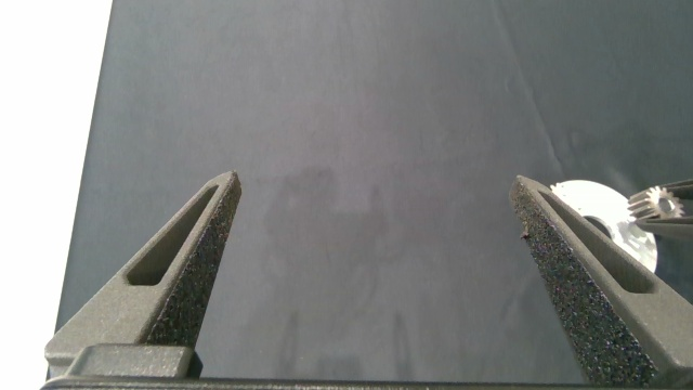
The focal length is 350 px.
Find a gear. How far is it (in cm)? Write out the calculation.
Position in the image: (653, 204)
Endpoints: (654, 186), (656, 217)
Span in the image = sqrt((656 - 654)^2 + (217 - 186)^2) = 31 px
Physical span: about 3.3 cm
Distance from the camera = focal length * physical span / span in the image = 350 * 3.3 / 31 = 37.3 cm
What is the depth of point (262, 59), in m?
0.498
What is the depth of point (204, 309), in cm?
9.2
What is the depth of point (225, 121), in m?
0.455
